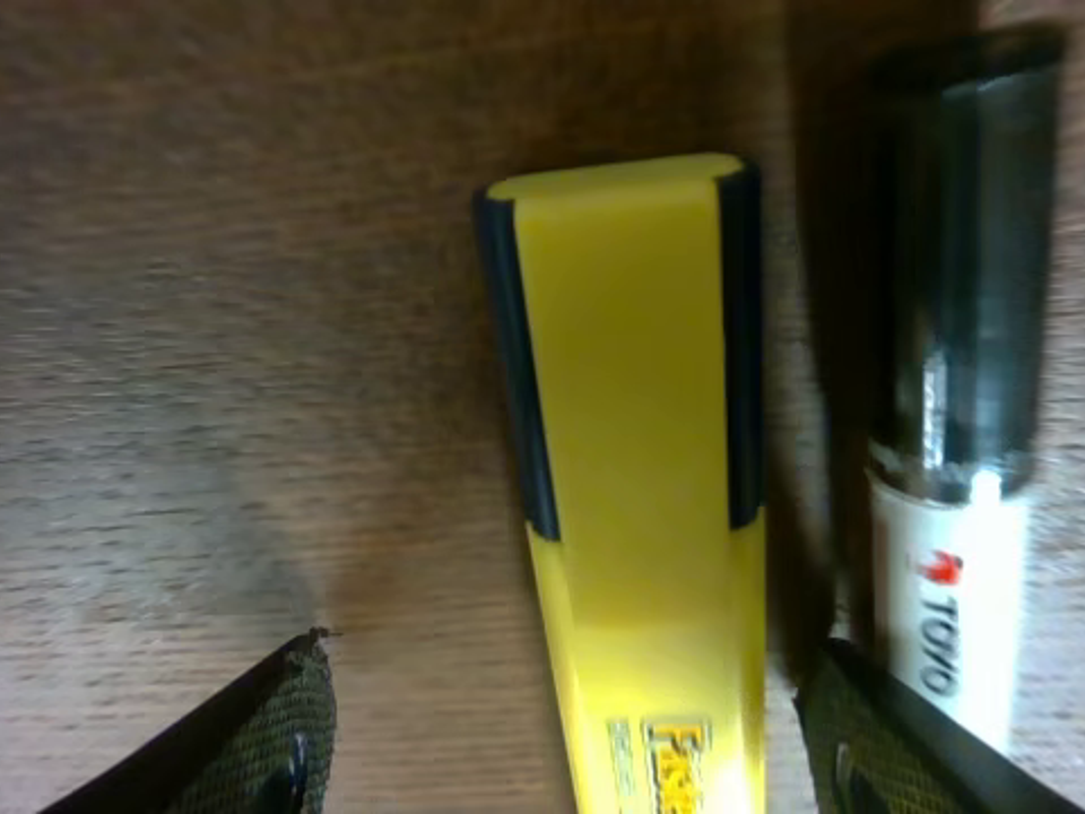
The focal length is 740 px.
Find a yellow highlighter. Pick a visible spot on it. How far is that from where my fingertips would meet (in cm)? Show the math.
Where the fingertips would meet: pixel (570, 674), depth ≈ 9.5 cm
Yellow highlighter: pixel (620, 240), depth ≈ 5.8 cm
Ahead = object depth - fingertip depth = 5.8 - 9.5 = -3.7 cm
Right of the fingertips ≈ 0.4 cm
Down from the fingertips ≈ -4.8 cm
Straight-line distance = √(ahead² + right² + down²) = √((-3.7)² + 0.4² + (-4.8)²) = 6.1 cm
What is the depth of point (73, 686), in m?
0.107
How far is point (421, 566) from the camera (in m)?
0.093
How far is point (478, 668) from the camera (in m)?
0.102
